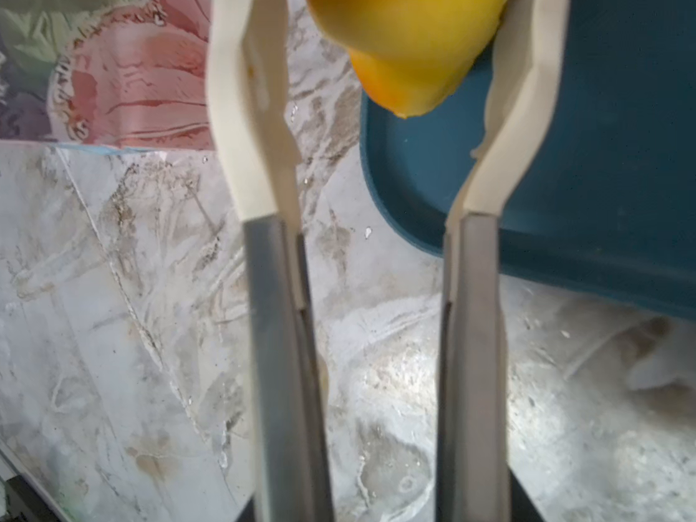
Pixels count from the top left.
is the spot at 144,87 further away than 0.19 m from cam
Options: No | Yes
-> No
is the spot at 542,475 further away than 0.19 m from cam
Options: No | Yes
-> No
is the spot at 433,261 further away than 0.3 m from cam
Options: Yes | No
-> No
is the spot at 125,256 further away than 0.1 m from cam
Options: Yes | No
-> Yes
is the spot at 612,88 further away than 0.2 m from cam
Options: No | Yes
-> No
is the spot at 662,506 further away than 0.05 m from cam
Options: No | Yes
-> Yes
